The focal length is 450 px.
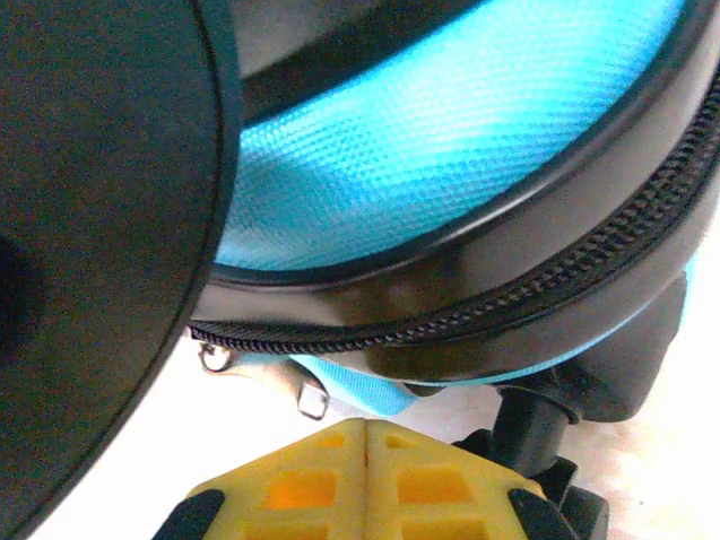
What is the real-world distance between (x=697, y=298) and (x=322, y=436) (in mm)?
154

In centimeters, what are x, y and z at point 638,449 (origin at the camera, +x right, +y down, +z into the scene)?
(9.2, 5.9, 14.4)

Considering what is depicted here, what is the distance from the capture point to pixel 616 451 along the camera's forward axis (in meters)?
0.147

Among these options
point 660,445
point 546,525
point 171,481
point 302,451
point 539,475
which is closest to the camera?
point 546,525

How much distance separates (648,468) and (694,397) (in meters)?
0.029

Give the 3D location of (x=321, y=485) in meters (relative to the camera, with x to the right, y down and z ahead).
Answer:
(-0.006, 0.035, 0.071)

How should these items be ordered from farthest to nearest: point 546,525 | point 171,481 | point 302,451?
point 171,481 → point 302,451 → point 546,525

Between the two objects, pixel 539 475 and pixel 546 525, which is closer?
pixel 546 525

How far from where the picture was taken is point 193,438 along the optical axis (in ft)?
0.763

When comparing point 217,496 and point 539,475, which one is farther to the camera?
point 539,475

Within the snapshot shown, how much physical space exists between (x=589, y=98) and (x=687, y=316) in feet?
0.441

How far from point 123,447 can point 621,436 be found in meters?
0.252

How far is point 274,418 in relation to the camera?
0.217 meters

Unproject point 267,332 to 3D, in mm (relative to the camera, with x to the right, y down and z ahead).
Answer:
(-19, 13, 93)

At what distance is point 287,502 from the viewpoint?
7.1cm

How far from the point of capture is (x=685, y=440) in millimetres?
140

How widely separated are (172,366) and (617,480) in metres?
0.238

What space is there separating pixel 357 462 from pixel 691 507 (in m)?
0.123

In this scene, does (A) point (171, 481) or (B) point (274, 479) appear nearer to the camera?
(B) point (274, 479)

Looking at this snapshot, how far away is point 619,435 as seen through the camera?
0.149 metres

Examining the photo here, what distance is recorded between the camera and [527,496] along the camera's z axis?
6.2cm

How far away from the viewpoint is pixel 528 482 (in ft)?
0.216

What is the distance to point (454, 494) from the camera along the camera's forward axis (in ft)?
0.229
